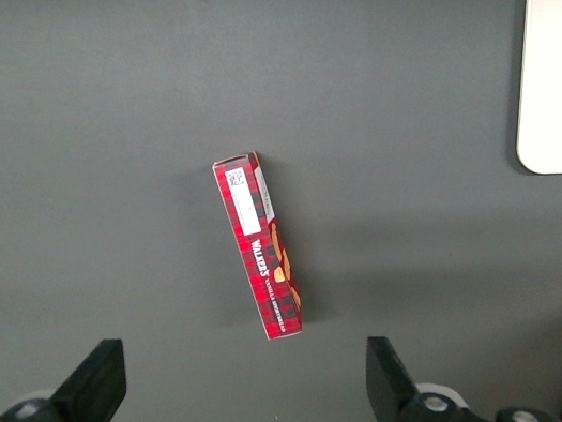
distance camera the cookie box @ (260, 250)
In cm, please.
Roughly 46.6 cm.
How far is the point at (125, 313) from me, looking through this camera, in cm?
Somewhere near 60.0 cm.
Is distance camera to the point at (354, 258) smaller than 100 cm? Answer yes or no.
Yes.
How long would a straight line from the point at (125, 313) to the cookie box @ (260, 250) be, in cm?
Estimated: 26.5 cm.
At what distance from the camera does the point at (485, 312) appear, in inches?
Its depth is about 22.5 in.
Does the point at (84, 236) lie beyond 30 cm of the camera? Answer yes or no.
Yes.
